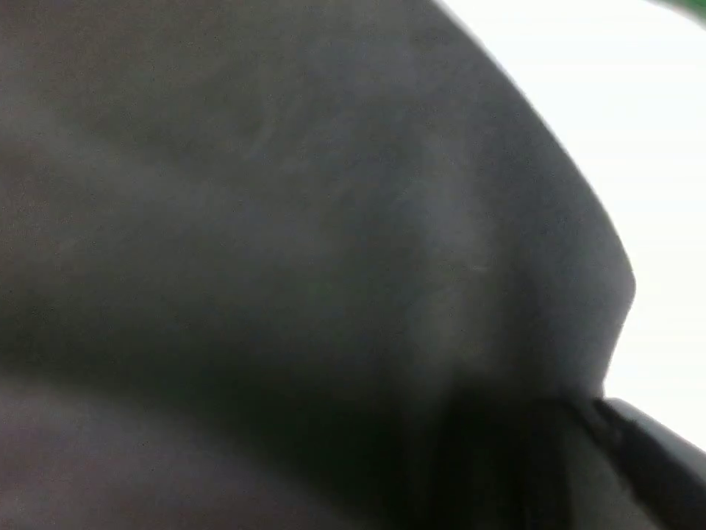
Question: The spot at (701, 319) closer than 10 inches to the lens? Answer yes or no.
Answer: yes

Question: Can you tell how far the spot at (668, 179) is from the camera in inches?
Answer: approx. 5.4 inches

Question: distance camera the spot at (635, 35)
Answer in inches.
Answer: approx. 5.6 inches

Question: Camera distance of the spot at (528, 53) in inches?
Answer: approx. 5.8 inches

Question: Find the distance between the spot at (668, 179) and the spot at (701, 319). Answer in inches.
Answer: approx. 1.1 inches

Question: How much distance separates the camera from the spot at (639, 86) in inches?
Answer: approx. 5.6 inches

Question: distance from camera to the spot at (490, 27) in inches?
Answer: approx. 5.8 inches

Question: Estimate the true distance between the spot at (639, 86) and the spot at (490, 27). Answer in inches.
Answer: approx. 1.3 inches

